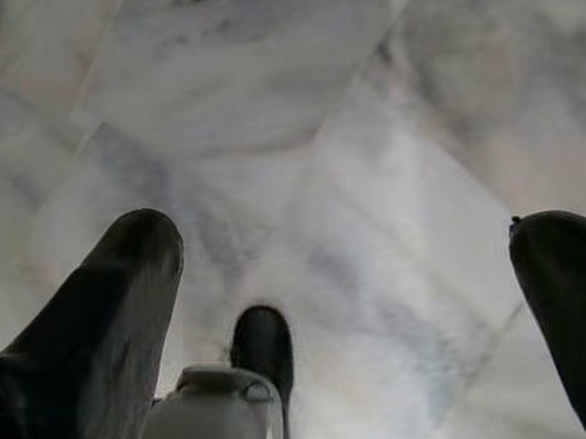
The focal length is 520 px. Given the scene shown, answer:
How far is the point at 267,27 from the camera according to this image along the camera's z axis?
0.609 metres

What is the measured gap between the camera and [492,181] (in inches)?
23.74

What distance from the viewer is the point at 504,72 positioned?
0.603 metres

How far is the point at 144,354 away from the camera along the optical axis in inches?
3.20

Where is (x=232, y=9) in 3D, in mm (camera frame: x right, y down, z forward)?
(-73, -256, 609)

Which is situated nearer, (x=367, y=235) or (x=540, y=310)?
(x=540, y=310)

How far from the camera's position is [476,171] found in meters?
0.604

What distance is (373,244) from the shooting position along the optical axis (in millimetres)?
606

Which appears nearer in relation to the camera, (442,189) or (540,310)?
(540,310)

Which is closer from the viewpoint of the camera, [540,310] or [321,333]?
[540,310]

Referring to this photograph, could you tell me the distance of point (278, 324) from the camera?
1.975ft

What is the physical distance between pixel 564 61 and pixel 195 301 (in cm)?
51.4

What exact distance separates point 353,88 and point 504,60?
179 millimetres

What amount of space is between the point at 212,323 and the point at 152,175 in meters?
0.191

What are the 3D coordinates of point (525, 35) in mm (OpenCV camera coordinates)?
(271, -216, 602)

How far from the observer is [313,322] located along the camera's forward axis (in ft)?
1.996

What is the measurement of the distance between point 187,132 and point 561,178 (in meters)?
0.438

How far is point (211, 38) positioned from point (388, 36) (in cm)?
21.3

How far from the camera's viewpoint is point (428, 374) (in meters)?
0.605

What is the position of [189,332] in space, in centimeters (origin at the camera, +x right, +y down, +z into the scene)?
(-12.3, 13.4, 61.3)

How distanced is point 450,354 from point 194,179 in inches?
14.11
